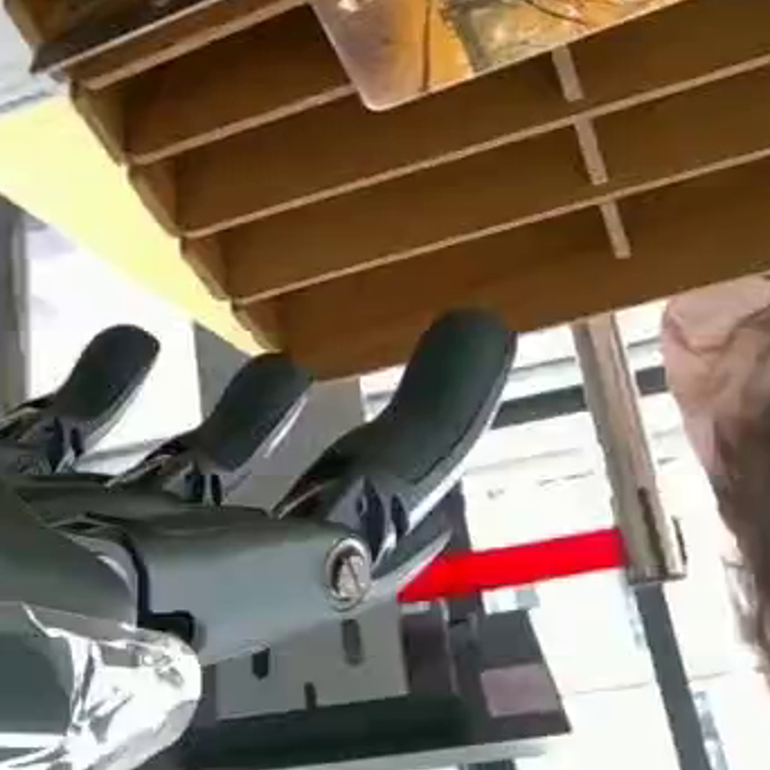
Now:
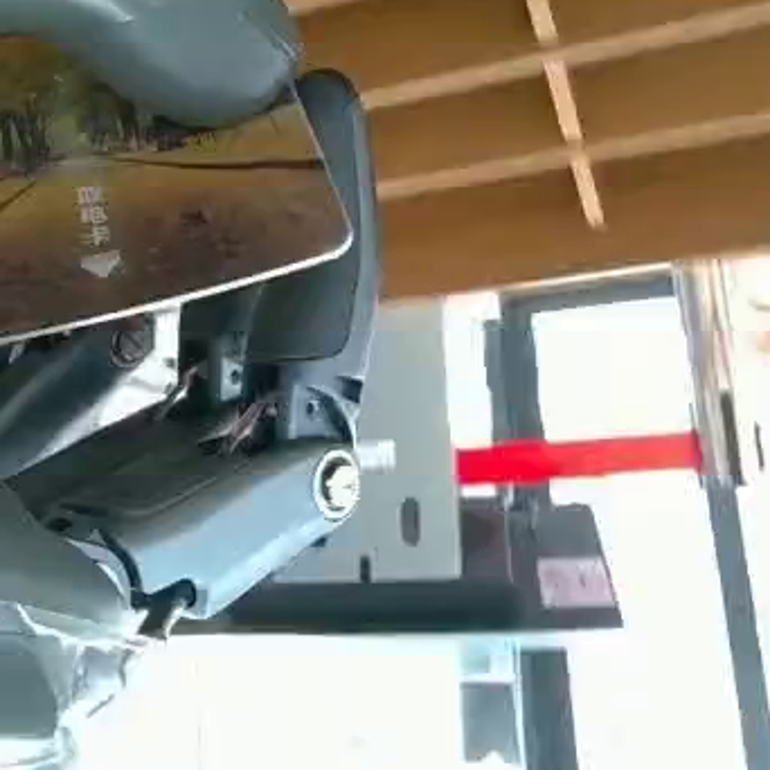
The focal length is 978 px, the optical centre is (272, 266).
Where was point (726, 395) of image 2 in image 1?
[642, 490]
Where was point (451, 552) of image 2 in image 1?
[395, 670]
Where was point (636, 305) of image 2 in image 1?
[555, 421]
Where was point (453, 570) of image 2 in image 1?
[398, 688]
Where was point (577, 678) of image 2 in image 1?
out of view
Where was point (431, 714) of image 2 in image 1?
out of view
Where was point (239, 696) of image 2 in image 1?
out of view
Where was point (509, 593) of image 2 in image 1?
[455, 706]
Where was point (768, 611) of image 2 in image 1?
[710, 719]
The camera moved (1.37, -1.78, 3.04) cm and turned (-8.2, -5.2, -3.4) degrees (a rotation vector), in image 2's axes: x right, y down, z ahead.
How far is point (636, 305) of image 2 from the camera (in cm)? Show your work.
In image 1: (555, 421)
Lens distortion: small
With the camera's turn undone = (555, 421) rotated by (8.2, 5.2, 3.4) degrees = (644, 302)
Parallax in x = 644 - 636 = 8 px, too small to triangulate
Depth: about 340.5 cm
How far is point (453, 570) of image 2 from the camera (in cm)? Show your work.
In image 1: (398, 688)
Lens distortion: small
With the camera's turn undone = (398, 688) rotated by (8.2, 5.2, 3.4) degrees = (461, 544)
Parallax in y = 544 - 570 = -26 px
Pixels from centre = 544 - 266 = 278 px
Depth = (focal length * move down - pixels from centre * move ahead) / parallax = (978 * (-1.78) - 278 * 3.04) / (-26) = (-1740.84 - 845.12) / (-26) = -2585.96 / (-26) = 99.5 cm
